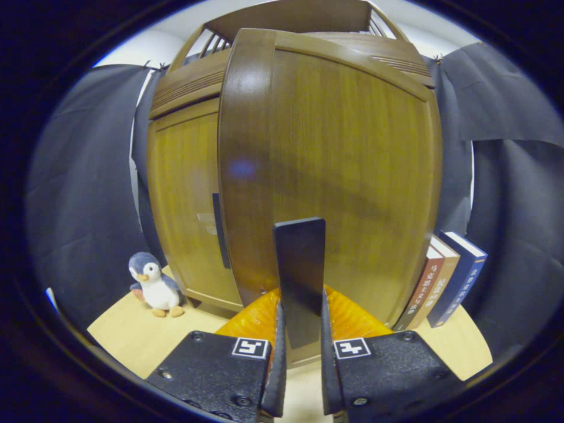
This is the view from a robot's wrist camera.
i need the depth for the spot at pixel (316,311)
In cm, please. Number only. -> 11.9
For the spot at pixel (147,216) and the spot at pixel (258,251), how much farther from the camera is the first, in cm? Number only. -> 58.6
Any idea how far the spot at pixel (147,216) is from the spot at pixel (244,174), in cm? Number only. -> 87.1
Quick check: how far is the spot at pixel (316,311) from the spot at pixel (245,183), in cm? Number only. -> 11.6
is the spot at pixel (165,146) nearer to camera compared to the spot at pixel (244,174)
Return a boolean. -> False
